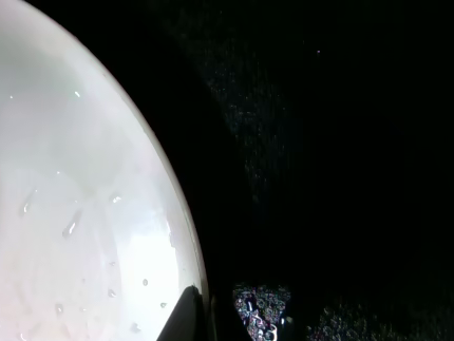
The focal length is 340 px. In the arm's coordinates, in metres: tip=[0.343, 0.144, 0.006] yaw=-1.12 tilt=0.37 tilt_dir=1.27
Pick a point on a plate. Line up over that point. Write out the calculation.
Plate: at (22, 211)
Going straight down, the gripper lands at: (209, 293)
Error right in the image ≈ -0.066 m
Error up in the image ≈ 0.021 m
Image right, in the arm's axes = (cos(yaw), sin(yaw)) = (cos(-1.12), sin(-1.12)) = (0.436, -0.900)
Image up, in the arm's axes = (-sin(yaw), cos(yaw)) = (0.900, 0.436)
Move = error right × image right + error up × image up = -0.066 × (0.436, -0.900) + 0.021 × (0.900, 0.436) = (-0.010, 0.069) m
New position = tip + move = (0.343, 0.144) + (-0.010, 0.069) = (0.333, 0.213) m
Length of the move = √((-0.010)² + 0.069²) = 0.070 m
Lined up to begin with (within 0.02 m)? 0.070 ≥ 0.02, so no
